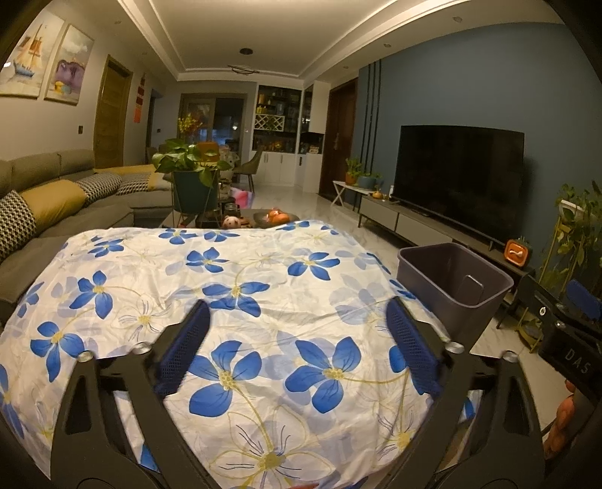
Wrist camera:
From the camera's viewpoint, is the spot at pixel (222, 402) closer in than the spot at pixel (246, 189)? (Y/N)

Y

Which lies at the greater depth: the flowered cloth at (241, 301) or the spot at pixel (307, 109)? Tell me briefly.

The spot at pixel (307, 109) is further away.

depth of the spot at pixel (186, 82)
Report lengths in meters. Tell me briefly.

I'd estimate 3.79m.

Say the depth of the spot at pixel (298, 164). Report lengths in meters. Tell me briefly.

Maybe 5.08m.

